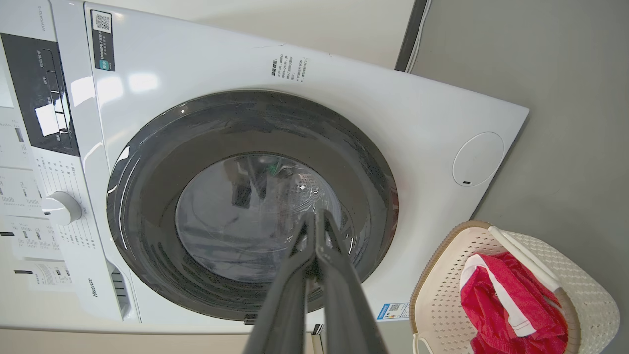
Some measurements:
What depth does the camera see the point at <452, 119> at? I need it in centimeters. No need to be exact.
Close to 39 cm.
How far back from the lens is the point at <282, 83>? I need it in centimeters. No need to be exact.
Roughly 34 cm from the viewpoint.
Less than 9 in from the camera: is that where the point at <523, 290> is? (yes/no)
no
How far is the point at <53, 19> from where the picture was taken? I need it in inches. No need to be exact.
Approximately 11 in.
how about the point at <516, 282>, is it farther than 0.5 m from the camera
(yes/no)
no
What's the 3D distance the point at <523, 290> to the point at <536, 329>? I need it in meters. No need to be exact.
I'd say 0.05 m.
